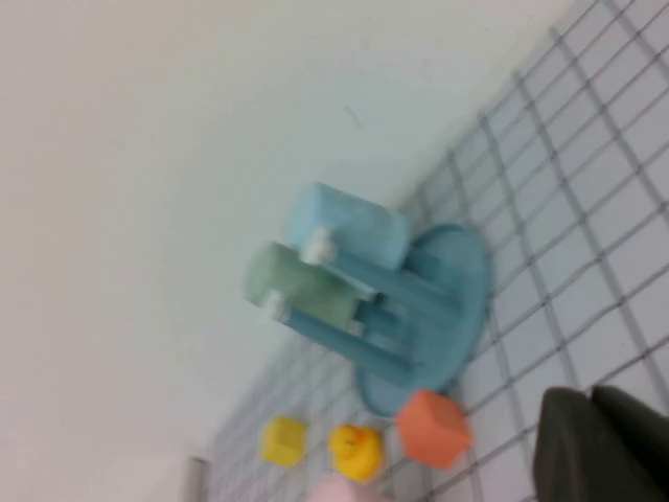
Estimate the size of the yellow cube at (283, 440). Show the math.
Real span ≈ 4.1 cm
Endpoints: (262, 435), (304, 446)
Apparent span = √((304 − 262)² + (446 − 435)²) = 43 px
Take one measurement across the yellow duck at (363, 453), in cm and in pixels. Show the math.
Real span ≈ 4.0 cm
Endpoints: (331, 453), (383, 453)
Apparent span = 383 − 331 = 52 px
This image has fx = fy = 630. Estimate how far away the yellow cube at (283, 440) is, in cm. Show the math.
Depth = focal length × real span / apparent span = 630 × 4.1 / 43 = 60.1 cm
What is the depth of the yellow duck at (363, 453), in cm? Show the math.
Depth = focal length × real span / apparent span = 630 × 4.0 / 52 = 48.5 cm
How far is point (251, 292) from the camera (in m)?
0.492
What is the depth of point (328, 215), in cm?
44.3
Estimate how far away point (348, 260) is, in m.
0.431
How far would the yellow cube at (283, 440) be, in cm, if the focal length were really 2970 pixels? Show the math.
Depth = focal length × real span / apparent span = 2970 × 4.1 / 43 = 283.2 cm
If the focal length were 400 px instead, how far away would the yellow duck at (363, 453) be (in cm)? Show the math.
Depth = focal length × real span / apparent span = 400 × 4.0 / 52 = 30.8 cm
